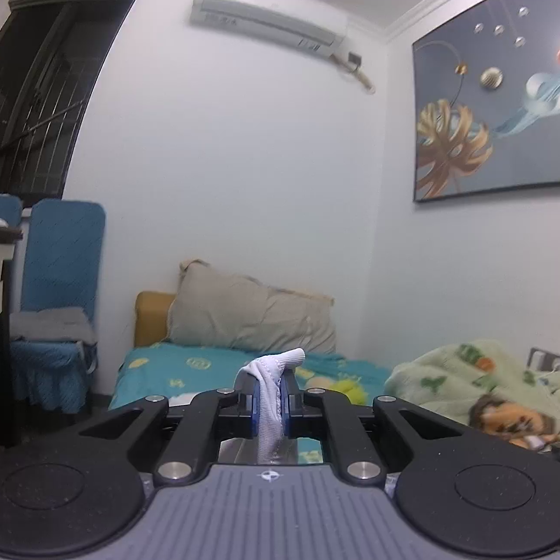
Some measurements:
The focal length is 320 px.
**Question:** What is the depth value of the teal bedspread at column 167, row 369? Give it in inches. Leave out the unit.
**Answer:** 36.3

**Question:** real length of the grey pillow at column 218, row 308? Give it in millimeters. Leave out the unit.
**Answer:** 655

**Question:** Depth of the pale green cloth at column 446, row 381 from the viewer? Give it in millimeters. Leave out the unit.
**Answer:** 487

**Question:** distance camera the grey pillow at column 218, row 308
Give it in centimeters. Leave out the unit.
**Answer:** 122.9

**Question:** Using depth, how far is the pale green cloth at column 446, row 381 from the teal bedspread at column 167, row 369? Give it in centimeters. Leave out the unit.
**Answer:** 75.4

